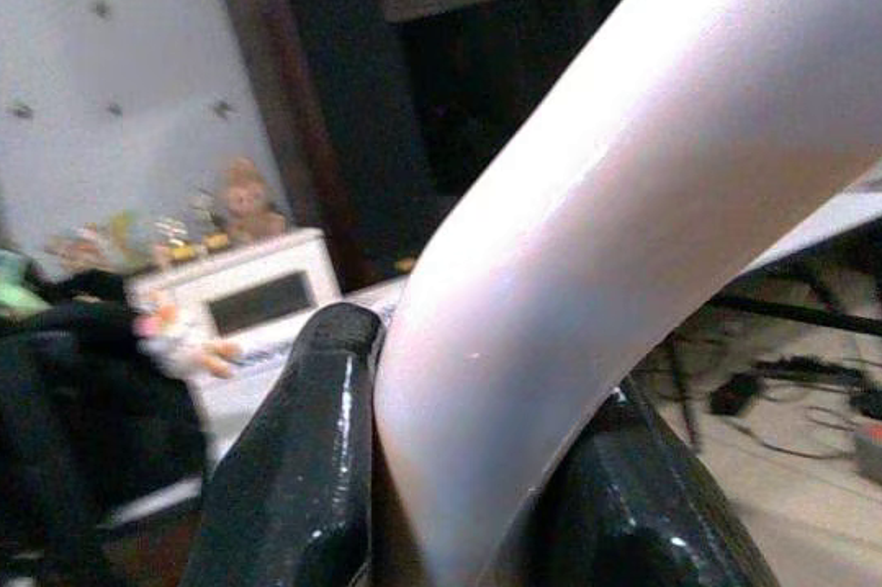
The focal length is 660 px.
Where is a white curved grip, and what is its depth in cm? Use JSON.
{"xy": [560, 306], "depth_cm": 6.0}
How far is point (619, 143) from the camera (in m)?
0.058
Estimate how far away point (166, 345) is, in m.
0.790
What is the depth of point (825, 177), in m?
0.060
